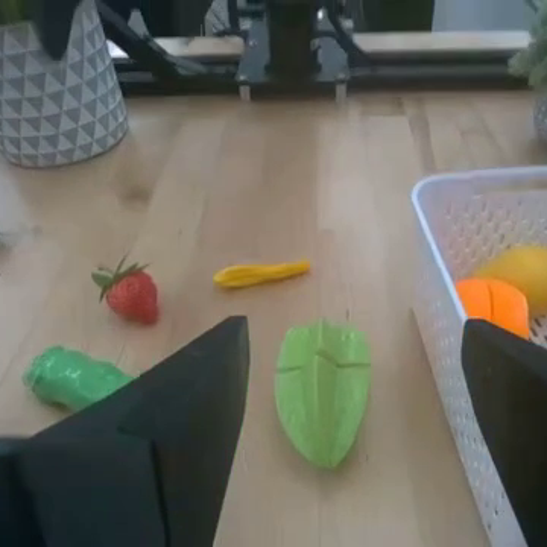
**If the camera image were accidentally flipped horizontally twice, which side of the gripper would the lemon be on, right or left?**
right

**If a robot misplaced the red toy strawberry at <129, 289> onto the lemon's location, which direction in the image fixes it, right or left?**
left

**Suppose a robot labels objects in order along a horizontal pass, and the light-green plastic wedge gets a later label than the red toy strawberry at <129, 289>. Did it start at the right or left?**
left

